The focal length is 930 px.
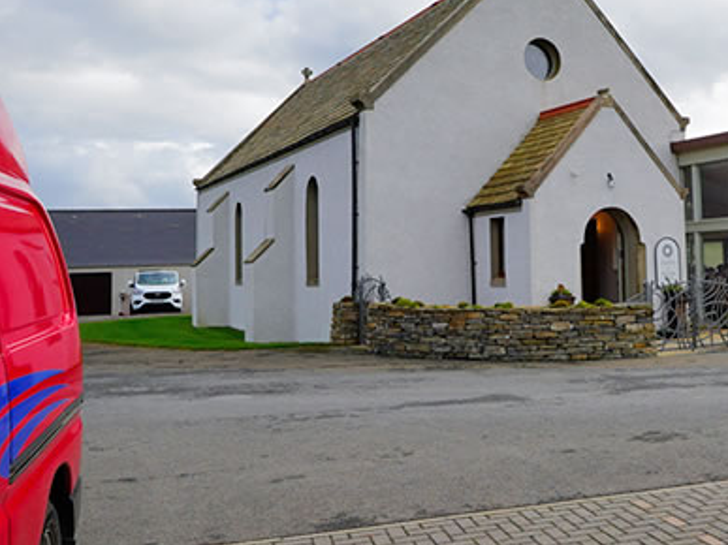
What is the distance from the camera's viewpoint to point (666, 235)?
2114cm

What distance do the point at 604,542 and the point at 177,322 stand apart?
30542 mm

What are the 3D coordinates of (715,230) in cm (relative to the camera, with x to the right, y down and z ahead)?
(909, -111, 2295)

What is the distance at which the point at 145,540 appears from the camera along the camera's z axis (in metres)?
6.34

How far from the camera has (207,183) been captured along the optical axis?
3448 centimetres

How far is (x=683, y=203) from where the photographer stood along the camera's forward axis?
72.4 feet

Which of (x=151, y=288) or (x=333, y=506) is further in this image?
(x=151, y=288)

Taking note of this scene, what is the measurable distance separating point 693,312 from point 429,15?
39.0 ft

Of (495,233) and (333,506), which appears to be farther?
(495,233)

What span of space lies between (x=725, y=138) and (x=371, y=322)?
1024 cm

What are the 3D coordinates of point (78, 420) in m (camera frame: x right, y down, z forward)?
(-1.47, 0.80, 5.61)

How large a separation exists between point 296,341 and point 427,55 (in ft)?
25.7

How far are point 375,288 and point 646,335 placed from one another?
6.58 meters

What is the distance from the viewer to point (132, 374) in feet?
56.3

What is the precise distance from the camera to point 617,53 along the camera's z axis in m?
24.6

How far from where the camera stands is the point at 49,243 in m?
5.71

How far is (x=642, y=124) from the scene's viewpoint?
82.3 feet

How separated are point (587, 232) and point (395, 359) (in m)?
8.07

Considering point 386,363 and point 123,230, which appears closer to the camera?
point 386,363

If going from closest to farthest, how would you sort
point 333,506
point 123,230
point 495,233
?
point 333,506 < point 495,233 < point 123,230

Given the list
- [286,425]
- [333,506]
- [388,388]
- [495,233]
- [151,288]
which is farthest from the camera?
[151,288]

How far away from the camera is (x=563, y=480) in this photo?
7153 mm

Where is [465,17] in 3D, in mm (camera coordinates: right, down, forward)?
(2540, -6219, 22787)
